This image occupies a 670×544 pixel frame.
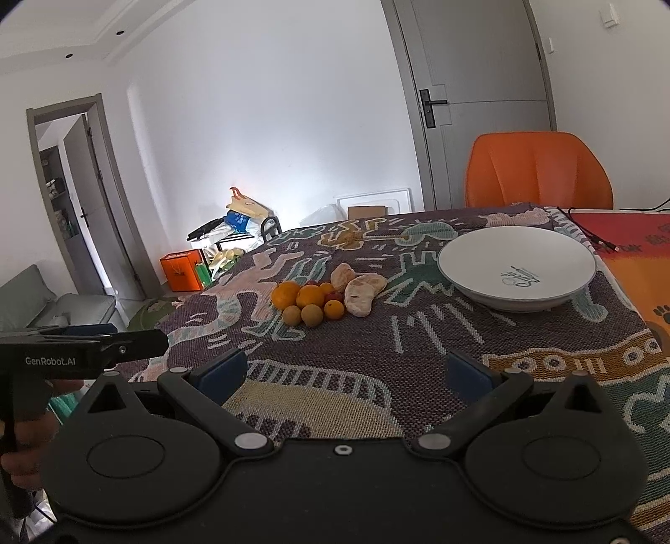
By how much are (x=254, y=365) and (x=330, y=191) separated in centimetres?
176.7

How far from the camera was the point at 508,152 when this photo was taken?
0.78 metres

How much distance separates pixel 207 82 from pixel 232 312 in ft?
7.03

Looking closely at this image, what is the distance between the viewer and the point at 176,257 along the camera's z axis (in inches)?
94.42

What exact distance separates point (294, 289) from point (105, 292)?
393.5 centimetres

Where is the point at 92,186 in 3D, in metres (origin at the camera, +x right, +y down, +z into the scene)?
(-2.387, -0.861, 2.161)

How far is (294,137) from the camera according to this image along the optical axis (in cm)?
185.5

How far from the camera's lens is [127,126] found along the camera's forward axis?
82.32 inches

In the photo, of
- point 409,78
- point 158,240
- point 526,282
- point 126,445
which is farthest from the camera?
point 158,240

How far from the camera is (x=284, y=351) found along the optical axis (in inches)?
13.46

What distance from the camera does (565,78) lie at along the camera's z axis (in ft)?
3.39

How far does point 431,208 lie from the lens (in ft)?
5.97

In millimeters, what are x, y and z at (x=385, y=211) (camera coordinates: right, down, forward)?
(253, -399, 1870)

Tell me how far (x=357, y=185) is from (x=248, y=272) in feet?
4.78

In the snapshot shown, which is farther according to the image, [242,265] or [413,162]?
[413,162]

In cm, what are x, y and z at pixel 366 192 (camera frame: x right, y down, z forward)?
(14.2, -52.7, 190.7)

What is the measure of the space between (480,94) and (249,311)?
5.630ft

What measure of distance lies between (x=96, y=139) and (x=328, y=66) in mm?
2155

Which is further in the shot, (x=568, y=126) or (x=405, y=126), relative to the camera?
(x=405, y=126)

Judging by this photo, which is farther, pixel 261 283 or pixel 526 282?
pixel 261 283

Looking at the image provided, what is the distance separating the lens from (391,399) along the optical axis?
0.25 meters

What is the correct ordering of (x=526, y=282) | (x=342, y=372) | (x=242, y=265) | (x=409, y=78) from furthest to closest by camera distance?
(x=409, y=78) > (x=242, y=265) > (x=526, y=282) > (x=342, y=372)

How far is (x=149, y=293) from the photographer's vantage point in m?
2.67
